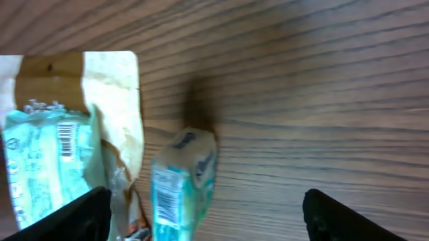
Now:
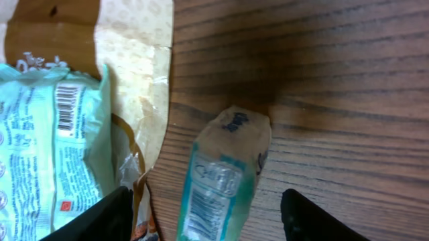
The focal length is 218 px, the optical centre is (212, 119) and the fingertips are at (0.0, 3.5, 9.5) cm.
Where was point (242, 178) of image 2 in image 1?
[182, 179]
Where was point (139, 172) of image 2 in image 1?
[127, 181]
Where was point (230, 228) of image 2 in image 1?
[183, 213]
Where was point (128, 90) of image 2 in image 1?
[111, 121]
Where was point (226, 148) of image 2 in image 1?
[172, 161]
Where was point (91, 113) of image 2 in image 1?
[85, 142]
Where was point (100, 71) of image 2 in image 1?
[88, 110]
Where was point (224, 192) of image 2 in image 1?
[174, 189]
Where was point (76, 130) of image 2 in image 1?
[75, 155]
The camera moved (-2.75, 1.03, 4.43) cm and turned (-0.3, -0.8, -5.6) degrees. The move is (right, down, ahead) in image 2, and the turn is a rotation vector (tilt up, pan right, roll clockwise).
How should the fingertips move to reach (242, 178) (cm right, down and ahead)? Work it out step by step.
Same point in image 1: (182, 179)
Lens distortion: small
Without the rotation = (182, 179) rotated by (0.3, 0.8, 5.6) degrees = (179, 175)
Disparity in x = 179 - 242 = -63 px
Pixels from centre = 179 - 212 = -33 px
Depth = (focal length * move right - pixels from centre * move ahead) / disparity = (218 * (-2.75) - (-33) * 4.43) / (-63) = (-599.5 - (-146.19)) / (-63) = -453.31 / (-63) = 7.2 cm
Right of the camera = (x - centre x) * depth / focal length = (242 - 212) * 7.2 / 218 = 1.0 cm
Down from the camera = (y - centre y) * depth / focal length = (178 - 119) * 7.2 / 218 = 1.9 cm
Offset = (right, down, depth) - fingertips = (1.0, 1.9, 7.2) - (0.0, 3.5, 9.5) = (1.0, -1.6, -2.3) cm
Would the fingertips close on that exact spot? no
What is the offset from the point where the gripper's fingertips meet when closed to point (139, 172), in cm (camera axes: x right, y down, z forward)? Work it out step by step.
Same point in image 1: (127, 181)
Lens distortion: small
Without the rotation = (127, 181) rotated by (0.3, 0.8, 5.6) degrees = (125, 171)
Disparity in x = 125 - 139 = -14 px
Pixels from centre = 125 - 212 = -87 px
Depth = (focal length * move right - pixels from centre * move ahead) / disparity = (218 * (-2.75) - (-87) * 4.43) / (-14) = (-599.5 - (-385.41)) / (-14) = -214.09 / (-14) = 15.3 cm
Right of the camera = (x - centre x) * depth / focal length = (139 - 212) * 15.3 / 218 = -5.1 cm
Down from the camera = (y - centre y) * depth / focal length = (172 - 119) * 15.3 / 218 = 3.7 cm
Offset = (right, down, depth) - fingertips = (-5.1, 3.7, 15.3) - (0.0, 3.5, 9.5) = (-5.1, 0.2, 5.8) cm
Would the fingertips close on that exact spot? no
